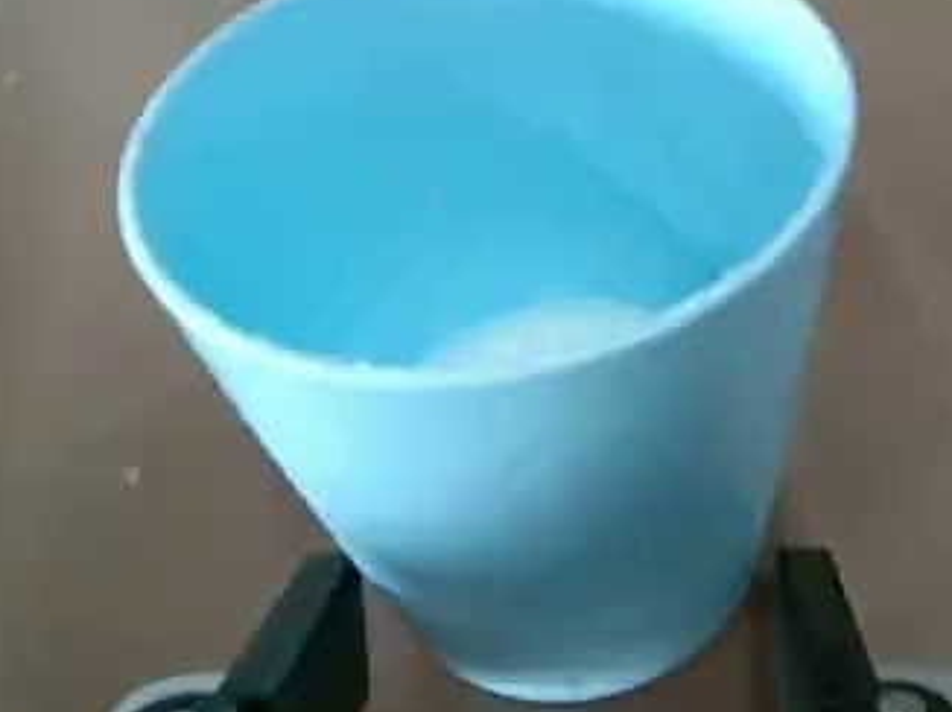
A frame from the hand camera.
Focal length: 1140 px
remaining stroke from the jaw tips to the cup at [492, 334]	2.5 centimetres
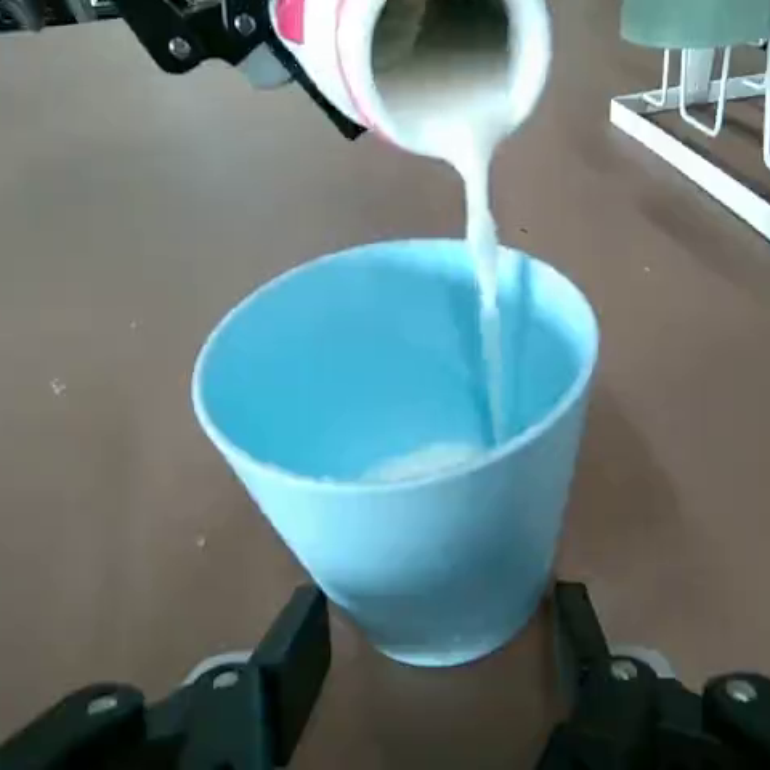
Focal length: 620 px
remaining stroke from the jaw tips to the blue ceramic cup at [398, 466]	2.3 centimetres
